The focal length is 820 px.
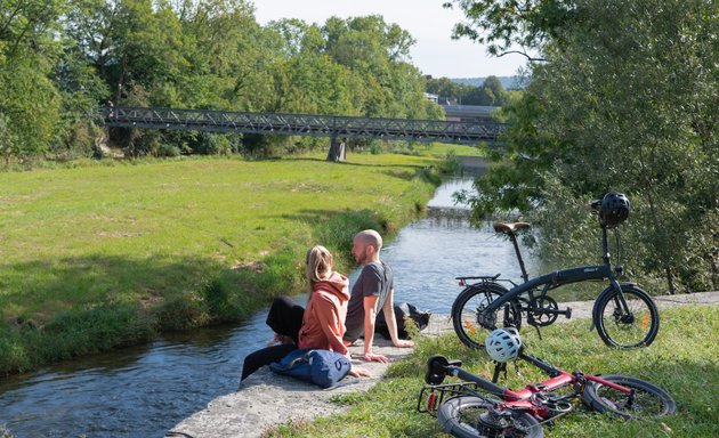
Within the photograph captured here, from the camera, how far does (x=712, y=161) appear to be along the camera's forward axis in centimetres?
1523

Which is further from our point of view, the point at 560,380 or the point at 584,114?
the point at 584,114

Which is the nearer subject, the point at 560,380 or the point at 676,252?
the point at 560,380

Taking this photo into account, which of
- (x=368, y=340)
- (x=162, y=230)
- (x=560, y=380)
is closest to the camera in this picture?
(x=560, y=380)

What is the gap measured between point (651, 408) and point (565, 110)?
1295cm

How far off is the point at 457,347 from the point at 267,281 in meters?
11.3

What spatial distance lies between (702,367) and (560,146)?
1555 centimetres

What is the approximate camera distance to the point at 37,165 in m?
43.8

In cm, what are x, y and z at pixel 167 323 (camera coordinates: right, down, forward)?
(-380, 206, 1614)

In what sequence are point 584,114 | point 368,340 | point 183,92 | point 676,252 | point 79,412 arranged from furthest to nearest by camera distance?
point 183,92, point 584,114, point 676,252, point 79,412, point 368,340

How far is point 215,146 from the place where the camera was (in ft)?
208

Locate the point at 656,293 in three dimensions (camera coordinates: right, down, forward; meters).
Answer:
(5.44, 1.37, 14.95)

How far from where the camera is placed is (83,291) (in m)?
16.4

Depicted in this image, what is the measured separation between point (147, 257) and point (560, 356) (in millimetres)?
13782

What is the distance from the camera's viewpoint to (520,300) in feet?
28.7

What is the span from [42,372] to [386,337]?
6.24m

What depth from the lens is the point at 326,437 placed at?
6238mm

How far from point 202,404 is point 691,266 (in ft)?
30.5

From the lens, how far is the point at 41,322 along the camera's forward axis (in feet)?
47.5

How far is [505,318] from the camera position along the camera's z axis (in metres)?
8.83

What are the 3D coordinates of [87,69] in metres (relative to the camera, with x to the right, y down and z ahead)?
(-18.94, -10.44, 56.84)

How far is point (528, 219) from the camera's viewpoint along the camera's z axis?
19.5 meters

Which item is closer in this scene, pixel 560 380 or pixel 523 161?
pixel 560 380
